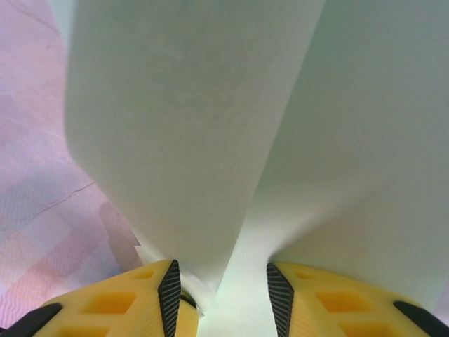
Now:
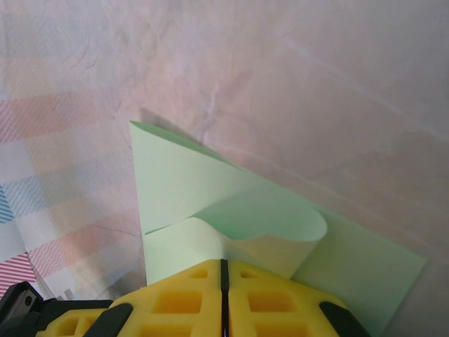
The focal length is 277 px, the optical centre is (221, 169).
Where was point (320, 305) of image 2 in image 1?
on the gripper
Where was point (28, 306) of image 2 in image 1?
out of view
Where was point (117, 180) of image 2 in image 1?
[42, 105]
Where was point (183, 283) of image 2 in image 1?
moved
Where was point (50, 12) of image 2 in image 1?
out of view
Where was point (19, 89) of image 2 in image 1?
out of view
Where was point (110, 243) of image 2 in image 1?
[70, 222]
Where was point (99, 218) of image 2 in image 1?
[41, 196]
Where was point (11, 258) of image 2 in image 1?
out of view
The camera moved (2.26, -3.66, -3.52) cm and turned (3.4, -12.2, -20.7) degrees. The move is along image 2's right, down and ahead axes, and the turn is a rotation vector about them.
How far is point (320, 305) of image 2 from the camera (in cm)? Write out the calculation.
In image 1: it moves with the camera, so can't triangulate
Estimated depth ≈ 6.1 cm
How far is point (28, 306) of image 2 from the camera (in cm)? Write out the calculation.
In image 1: out of view, so can't triangulate
Estimated depth ≈ 17.8 cm
